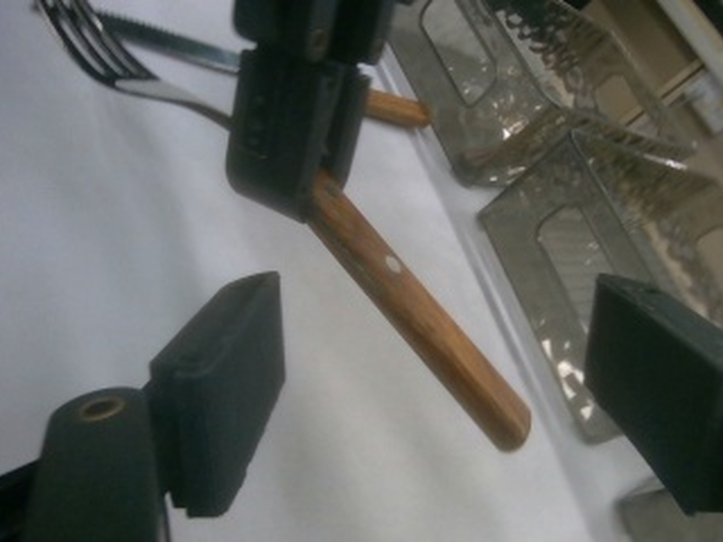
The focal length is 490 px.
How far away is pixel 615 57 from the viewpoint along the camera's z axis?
470 mm

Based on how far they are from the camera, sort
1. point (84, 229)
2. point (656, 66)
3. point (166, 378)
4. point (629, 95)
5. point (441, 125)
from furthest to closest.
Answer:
point (656, 66) → point (629, 95) → point (441, 125) → point (84, 229) → point (166, 378)

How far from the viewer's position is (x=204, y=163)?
21.1cm

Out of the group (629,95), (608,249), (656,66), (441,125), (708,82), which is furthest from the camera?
(656,66)

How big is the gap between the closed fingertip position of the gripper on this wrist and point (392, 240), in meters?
0.14

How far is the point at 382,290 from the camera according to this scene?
133mm

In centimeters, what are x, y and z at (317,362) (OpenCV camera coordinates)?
(-1.7, 3.5, 19.2)

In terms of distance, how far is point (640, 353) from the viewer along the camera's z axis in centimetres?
8.1

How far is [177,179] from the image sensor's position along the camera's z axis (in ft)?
0.66

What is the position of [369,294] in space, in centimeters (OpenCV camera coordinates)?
(0.2, 0.7, 13.6)

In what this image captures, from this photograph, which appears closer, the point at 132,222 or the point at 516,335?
the point at 132,222

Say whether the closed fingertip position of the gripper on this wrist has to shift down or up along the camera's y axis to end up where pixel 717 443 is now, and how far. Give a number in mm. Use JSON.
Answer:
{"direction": "down", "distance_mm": 18}

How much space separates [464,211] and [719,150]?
140.2 centimetres

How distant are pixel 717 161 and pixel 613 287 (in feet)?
5.21

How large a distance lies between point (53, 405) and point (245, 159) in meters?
0.09

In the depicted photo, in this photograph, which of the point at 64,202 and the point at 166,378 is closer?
the point at 166,378

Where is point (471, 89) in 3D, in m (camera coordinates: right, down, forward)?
(0.068, -0.112, 0.298)

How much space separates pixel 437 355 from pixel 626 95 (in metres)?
0.46

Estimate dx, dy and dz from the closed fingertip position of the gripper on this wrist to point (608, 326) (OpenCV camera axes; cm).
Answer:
(3.1, 0.4, -2.2)

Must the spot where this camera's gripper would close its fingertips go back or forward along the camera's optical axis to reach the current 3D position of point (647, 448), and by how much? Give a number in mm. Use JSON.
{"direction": "back", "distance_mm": 32}

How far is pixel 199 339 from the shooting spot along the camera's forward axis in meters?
0.07

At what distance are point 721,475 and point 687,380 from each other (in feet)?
0.04

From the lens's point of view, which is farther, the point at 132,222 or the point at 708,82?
the point at 708,82

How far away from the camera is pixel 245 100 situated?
0.12 meters

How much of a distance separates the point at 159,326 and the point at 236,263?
4.0cm

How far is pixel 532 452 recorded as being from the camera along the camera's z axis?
23.0 cm

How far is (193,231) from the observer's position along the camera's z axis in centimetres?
19.2
